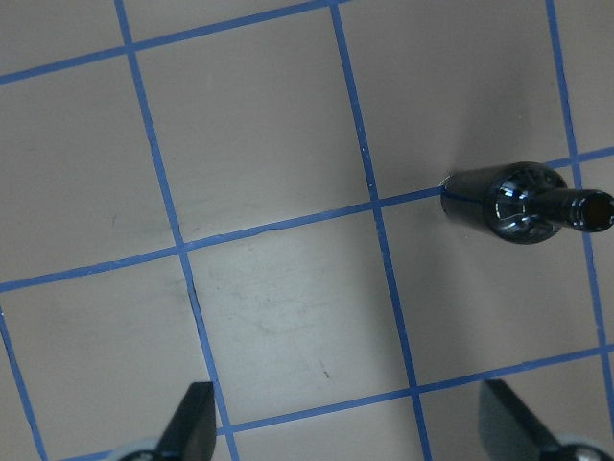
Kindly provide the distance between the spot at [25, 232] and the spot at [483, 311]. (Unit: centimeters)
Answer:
About 56.8 cm
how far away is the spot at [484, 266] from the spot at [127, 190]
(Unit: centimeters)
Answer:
About 44.1 cm
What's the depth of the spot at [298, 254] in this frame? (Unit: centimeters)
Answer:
About 54.0 cm
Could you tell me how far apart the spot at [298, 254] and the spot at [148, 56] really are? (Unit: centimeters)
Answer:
About 29.1 cm
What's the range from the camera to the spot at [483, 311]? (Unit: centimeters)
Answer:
About 54.7 cm
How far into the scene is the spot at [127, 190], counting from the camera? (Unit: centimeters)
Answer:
About 53.3 cm
